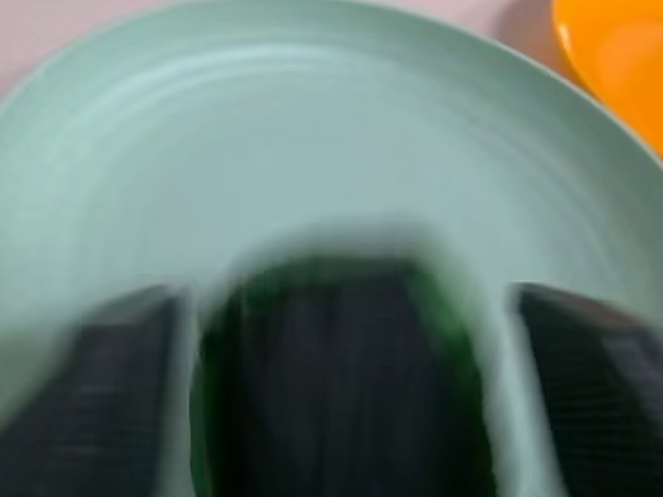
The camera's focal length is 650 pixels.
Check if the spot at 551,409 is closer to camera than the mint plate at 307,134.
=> Yes.
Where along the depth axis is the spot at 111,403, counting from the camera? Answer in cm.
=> Approx. 7.4 cm.
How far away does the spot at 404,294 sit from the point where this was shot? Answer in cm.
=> Approx. 10.0 cm.
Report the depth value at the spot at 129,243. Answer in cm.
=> Approx. 16.2 cm.
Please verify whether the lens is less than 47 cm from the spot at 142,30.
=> Yes.
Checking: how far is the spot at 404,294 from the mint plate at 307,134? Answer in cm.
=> Approx. 11.2 cm.
